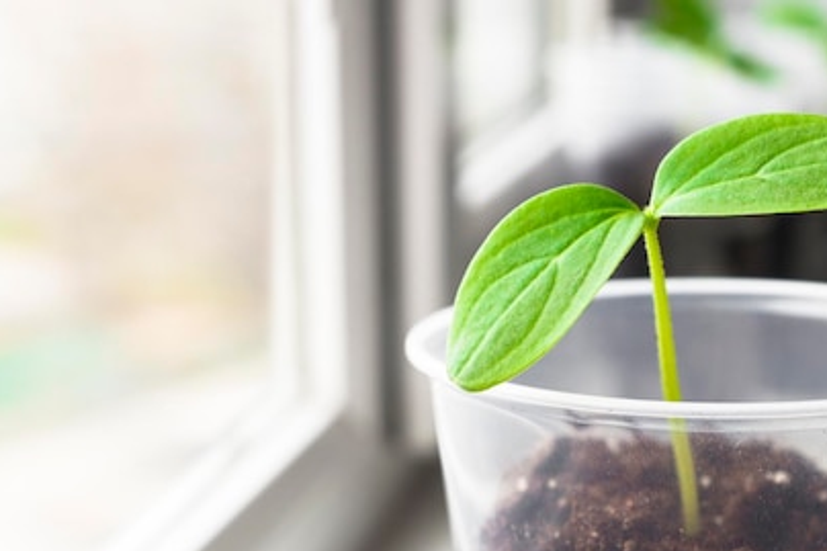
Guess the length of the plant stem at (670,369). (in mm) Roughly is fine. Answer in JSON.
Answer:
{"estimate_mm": 45}
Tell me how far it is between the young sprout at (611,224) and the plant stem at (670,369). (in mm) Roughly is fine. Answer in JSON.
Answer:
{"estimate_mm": 31}
